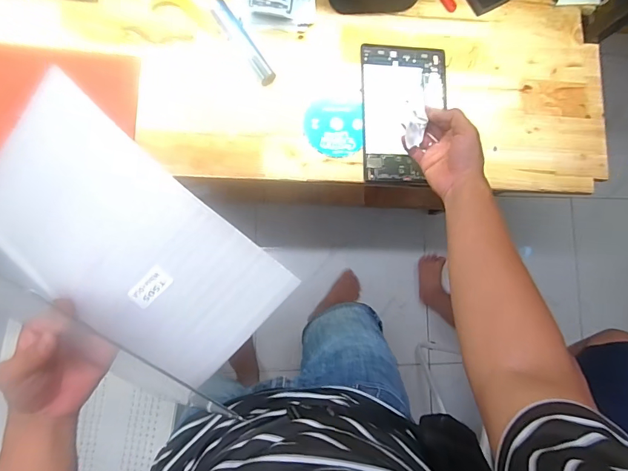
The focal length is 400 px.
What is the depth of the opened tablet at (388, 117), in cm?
69.6
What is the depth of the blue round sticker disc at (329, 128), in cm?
69.6
